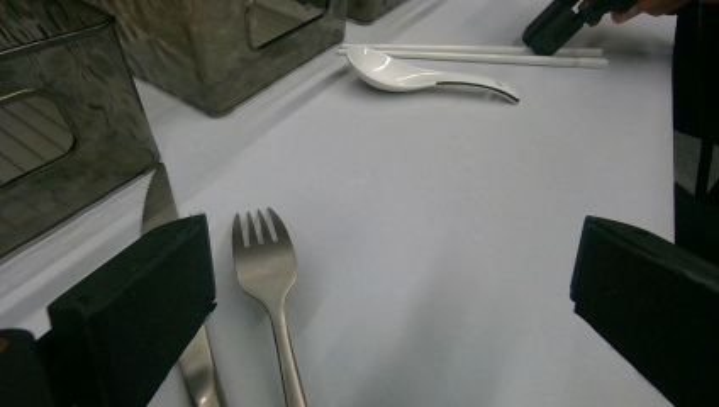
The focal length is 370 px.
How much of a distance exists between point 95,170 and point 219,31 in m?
0.096

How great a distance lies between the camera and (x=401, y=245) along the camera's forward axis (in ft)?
0.610

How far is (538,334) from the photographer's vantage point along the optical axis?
161mm

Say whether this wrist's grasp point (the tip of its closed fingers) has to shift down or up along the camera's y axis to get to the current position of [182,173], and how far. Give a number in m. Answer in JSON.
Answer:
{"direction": "up", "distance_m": 0.024}

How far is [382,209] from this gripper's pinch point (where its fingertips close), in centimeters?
8.7

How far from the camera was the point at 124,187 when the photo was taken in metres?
0.190

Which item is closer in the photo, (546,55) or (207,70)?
(207,70)

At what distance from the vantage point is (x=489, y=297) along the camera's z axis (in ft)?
0.561

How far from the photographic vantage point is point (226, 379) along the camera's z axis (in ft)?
0.448

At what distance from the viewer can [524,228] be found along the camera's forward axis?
0.202 metres

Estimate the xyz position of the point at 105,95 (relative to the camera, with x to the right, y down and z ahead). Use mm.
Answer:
(-112, -48, 161)

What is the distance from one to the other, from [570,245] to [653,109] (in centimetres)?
19.2

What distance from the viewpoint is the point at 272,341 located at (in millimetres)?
147

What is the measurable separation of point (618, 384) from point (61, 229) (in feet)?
0.832

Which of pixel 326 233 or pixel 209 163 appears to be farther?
pixel 209 163

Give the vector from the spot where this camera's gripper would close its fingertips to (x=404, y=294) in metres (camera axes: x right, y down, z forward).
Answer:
(0.011, 0.034, 0.054)

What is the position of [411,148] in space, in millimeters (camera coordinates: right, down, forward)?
(33, -36, 237)

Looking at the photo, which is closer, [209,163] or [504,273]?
[504,273]

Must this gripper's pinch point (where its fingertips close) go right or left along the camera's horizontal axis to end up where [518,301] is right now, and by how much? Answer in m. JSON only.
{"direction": "right", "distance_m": 0.064}

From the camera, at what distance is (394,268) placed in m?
0.176

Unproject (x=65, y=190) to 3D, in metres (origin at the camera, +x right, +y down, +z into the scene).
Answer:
(-0.133, -0.006, 0.165)

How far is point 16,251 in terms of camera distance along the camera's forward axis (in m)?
0.160

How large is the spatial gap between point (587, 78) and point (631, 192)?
0.141m

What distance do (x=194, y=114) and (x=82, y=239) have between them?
103 millimetres

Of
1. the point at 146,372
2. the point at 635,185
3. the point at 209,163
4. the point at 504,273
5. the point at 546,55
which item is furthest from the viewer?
the point at 546,55

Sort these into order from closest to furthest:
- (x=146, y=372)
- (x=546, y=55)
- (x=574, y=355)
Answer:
(x=146, y=372) < (x=574, y=355) < (x=546, y=55)
